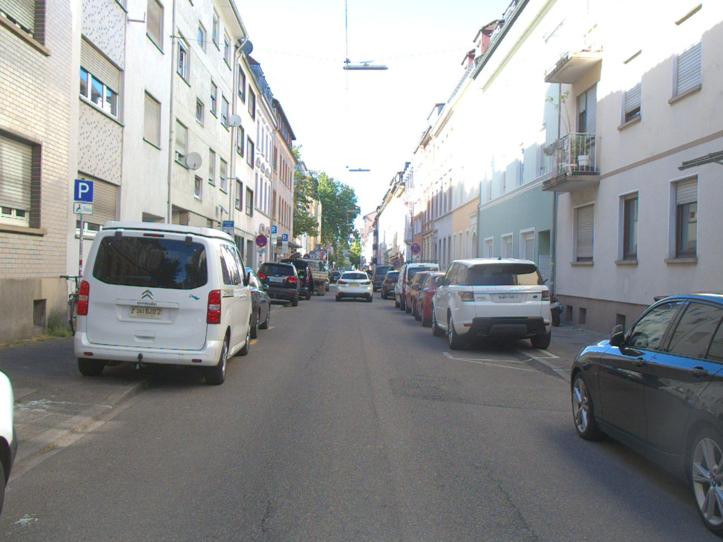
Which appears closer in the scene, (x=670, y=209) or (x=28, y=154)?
(x=28, y=154)

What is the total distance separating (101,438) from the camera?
697cm

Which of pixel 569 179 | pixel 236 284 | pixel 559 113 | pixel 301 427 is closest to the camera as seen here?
pixel 301 427

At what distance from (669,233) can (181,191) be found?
1702 cm

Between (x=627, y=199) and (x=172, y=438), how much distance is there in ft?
44.3

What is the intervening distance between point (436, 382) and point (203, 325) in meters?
3.16

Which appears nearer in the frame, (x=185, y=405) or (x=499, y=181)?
(x=185, y=405)

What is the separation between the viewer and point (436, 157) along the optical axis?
54.1 meters

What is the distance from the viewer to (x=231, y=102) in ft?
121

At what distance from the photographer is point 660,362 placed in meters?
5.71

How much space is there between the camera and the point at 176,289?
949cm

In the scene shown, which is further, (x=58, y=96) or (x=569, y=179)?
(x=569, y=179)

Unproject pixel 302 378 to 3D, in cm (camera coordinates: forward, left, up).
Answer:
(1056, 82, -141)

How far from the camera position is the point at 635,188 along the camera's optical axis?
54.6 ft

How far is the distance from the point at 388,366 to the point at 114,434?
5424 millimetres

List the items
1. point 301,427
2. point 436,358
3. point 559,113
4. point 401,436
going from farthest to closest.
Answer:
point 559,113, point 436,358, point 301,427, point 401,436

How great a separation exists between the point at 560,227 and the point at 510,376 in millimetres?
12078

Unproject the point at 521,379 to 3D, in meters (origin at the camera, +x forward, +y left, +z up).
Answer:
(10.95, -2.29, -1.48)

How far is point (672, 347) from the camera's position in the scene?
18.7 feet

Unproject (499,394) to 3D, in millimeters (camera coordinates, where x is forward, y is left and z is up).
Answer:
(9561, -1720, -1467)

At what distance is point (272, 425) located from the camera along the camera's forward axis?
7460 mm

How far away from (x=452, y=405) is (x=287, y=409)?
1877mm

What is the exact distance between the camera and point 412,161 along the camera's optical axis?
70.4 metres
